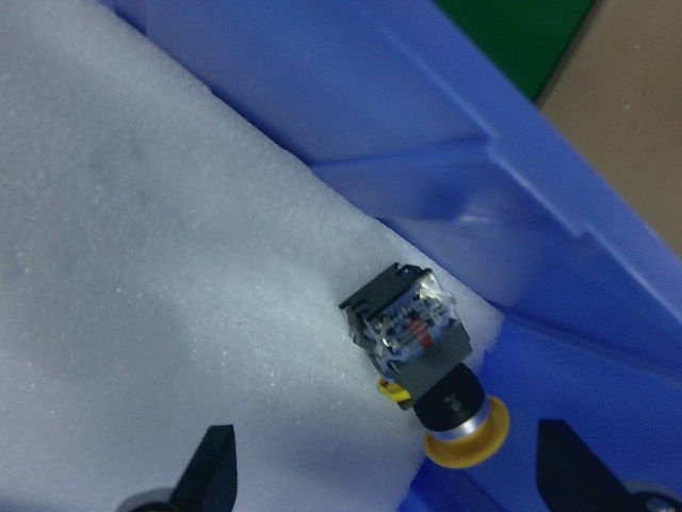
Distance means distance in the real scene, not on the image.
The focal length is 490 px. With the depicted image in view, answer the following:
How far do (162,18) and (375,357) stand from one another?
0.14m

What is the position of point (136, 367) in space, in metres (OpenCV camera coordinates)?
(-0.076, 0.041, 0.180)

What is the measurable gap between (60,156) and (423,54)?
5.22 inches

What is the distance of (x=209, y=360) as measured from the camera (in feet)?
0.64

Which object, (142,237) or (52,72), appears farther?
(142,237)

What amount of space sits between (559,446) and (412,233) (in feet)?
0.29

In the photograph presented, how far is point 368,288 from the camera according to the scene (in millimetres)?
205

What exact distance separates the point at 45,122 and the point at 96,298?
0.06 metres

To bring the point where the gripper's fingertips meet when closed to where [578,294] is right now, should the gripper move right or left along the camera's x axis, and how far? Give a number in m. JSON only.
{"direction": "right", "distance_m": 0.047}

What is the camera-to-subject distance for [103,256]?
0.549 feet

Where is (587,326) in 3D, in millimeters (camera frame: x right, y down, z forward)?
(73, 22, 149)

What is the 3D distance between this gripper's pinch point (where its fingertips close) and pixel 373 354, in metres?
0.04

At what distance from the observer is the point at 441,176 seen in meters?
0.10

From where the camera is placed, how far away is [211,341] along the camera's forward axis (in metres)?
0.19

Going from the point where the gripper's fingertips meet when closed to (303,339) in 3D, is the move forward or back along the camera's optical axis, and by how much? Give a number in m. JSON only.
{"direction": "forward", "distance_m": 0.048}

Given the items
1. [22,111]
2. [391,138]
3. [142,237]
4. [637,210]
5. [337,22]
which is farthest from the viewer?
[637,210]

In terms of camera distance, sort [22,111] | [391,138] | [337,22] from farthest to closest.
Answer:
[22,111], [391,138], [337,22]

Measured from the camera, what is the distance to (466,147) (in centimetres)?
8.5

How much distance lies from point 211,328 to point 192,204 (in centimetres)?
4.9

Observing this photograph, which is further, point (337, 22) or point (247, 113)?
point (247, 113)

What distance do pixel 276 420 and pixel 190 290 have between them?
7.0 centimetres

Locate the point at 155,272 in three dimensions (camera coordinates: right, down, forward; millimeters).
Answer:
(-68, 6, 177)

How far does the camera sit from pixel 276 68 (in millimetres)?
111

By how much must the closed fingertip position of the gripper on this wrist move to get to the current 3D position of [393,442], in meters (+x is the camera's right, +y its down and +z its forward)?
(0.011, 0.031, 0.075)

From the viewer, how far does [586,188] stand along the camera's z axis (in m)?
0.09

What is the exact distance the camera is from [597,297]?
115 mm

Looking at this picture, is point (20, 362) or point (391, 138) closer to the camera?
point (391, 138)
